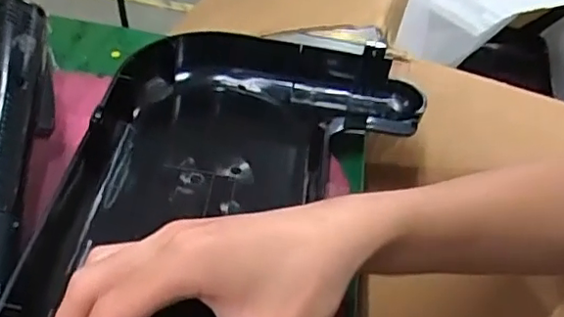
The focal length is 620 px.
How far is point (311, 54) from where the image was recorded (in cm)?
45.3

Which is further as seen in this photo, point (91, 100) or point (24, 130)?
point (91, 100)

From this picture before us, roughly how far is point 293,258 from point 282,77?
0.21 m

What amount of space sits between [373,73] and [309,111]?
2.19 inches

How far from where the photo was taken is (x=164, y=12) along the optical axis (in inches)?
78.75

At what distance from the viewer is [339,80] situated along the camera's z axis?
46.5 cm

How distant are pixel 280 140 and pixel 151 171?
9.6cm

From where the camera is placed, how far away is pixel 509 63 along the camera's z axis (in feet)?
2.84

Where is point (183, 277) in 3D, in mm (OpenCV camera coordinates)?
(-42, 50, 266)

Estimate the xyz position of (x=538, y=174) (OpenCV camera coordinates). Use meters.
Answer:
(0.150, 0.009, 0.376)

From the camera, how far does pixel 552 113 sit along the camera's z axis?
1.578 ft

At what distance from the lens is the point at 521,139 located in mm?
488

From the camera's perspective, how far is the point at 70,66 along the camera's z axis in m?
0.48

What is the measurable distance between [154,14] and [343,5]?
126.4cm

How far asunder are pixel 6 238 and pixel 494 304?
1.189 feet

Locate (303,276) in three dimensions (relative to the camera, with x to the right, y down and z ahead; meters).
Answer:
(0.009, 0.051, 0.278)

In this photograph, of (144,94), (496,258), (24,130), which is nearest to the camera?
(24,130)

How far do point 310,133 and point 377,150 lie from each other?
8.4cm

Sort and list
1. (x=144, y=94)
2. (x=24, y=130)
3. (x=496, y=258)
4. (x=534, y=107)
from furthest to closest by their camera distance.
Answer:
(x=534, y=107)
(x=144, y=94)
(x=496, y=258)
(x=24, y=130)

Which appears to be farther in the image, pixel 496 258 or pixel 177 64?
pixel 177 64

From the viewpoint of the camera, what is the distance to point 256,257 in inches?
10.76

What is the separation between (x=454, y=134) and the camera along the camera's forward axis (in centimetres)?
49.2

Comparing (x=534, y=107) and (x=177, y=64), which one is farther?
(x=534, y=107)
